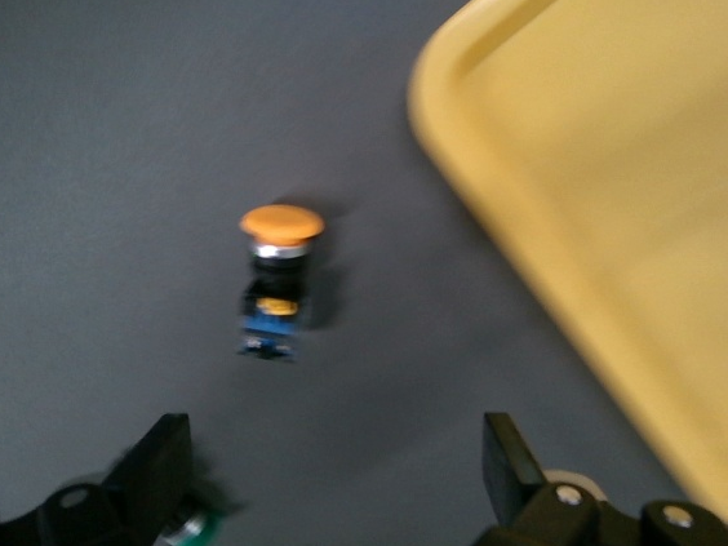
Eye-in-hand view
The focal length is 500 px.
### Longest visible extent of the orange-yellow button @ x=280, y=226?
I make the orange-yellow button @ x=280, y=226 about 4.2 cm.

